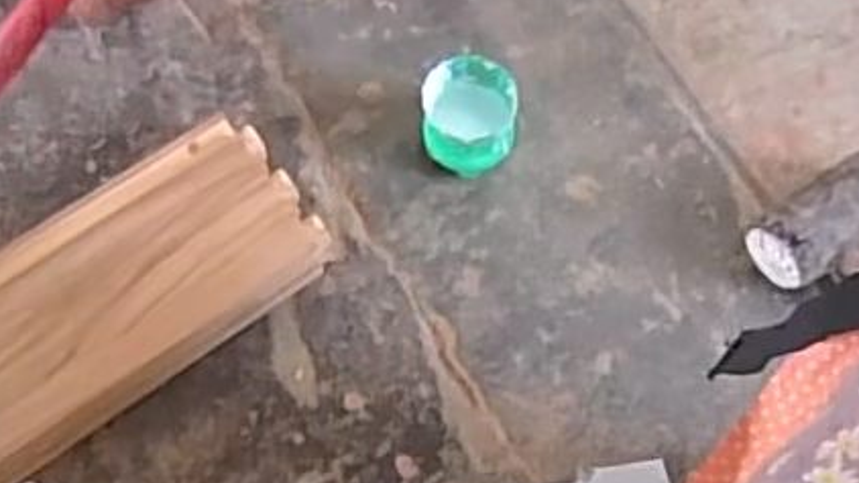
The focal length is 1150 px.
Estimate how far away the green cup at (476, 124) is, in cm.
77.5
